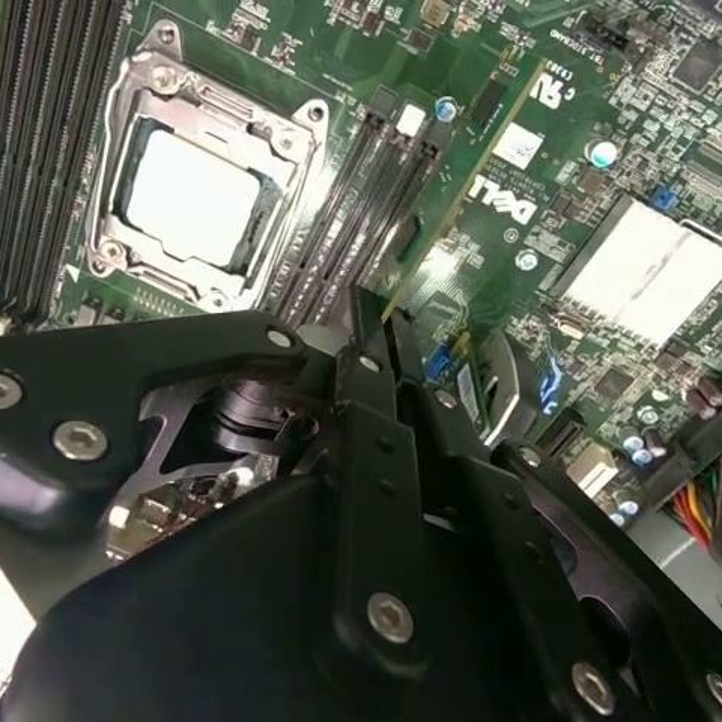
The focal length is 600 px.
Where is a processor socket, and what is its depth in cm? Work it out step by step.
Pixel: (205, 173)
Edge pixels: (153, 285), (231, 90)
Size in pixels = √((231 − 153)² + (285 − 90)²) = 210 px
Actual size ≈ 8.2 cm
Depth = focal length × actual size / size in pixels = 600 × 8.2 / 210 = 23.4 cm
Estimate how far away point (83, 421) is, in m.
0.073
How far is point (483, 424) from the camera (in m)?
0.181
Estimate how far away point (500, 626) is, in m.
0.075
